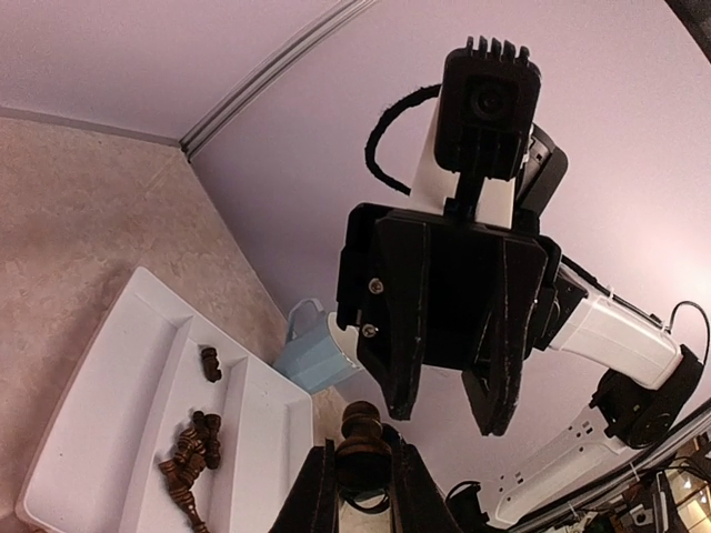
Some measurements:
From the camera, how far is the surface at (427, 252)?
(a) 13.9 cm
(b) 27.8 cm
a
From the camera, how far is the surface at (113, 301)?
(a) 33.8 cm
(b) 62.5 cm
a
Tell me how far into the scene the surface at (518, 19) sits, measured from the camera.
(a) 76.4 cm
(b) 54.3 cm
b
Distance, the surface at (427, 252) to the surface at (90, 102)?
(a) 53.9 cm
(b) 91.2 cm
a
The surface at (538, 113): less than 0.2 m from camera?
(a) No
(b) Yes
a
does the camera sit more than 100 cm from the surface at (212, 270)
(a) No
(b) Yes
a
